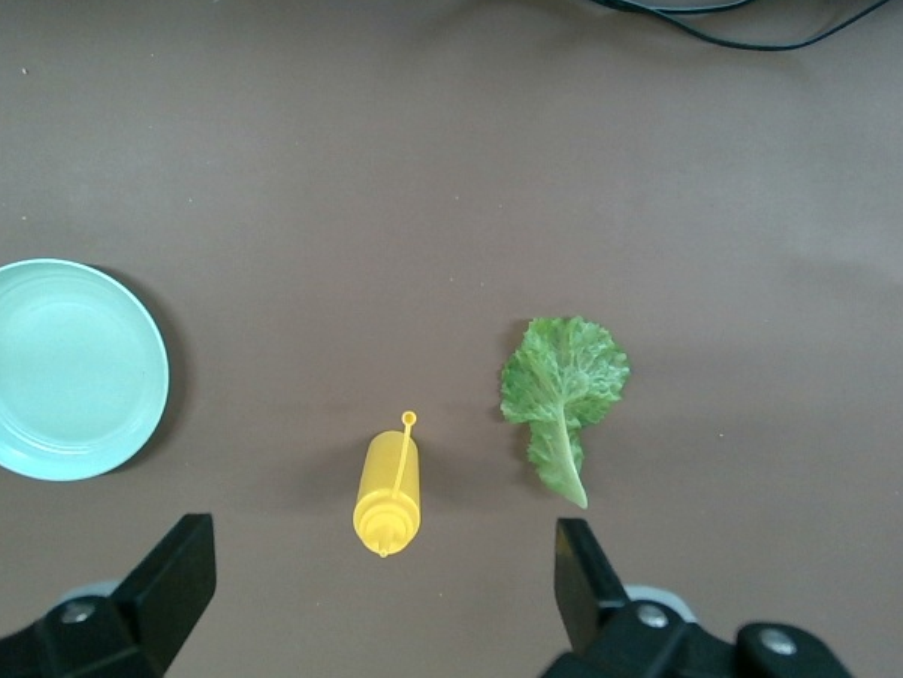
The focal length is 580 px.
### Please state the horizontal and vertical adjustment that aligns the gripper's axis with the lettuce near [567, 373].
Move 5.6 in to the right and 1.3 in down.

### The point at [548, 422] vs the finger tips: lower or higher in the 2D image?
The point at [548, 422] is higher in the 2D image.

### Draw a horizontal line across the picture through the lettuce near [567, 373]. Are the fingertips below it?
Yes.

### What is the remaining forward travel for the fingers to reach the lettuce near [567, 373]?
14.4 in along the approach axis.

